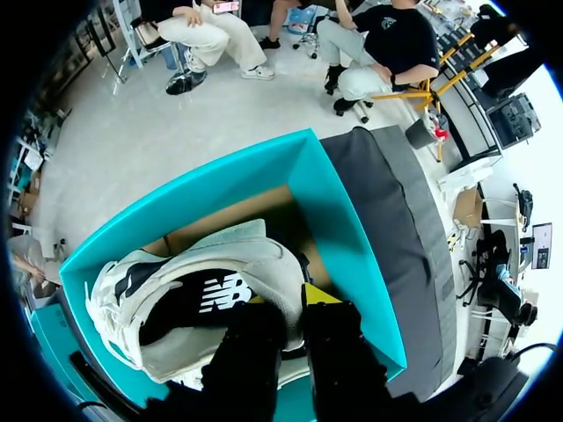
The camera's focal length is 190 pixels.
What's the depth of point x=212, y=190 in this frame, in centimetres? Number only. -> 17.1
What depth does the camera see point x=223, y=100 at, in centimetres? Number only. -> 109.1
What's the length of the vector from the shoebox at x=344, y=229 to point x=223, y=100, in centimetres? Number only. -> 138.6
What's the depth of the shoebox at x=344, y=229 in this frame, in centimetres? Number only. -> 17.0
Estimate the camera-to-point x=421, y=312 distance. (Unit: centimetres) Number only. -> 31.0
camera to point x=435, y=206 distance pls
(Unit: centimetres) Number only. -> 35.5
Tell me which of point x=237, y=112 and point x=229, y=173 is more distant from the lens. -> point x=237, y=112
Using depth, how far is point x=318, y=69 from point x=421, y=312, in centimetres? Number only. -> 188.2
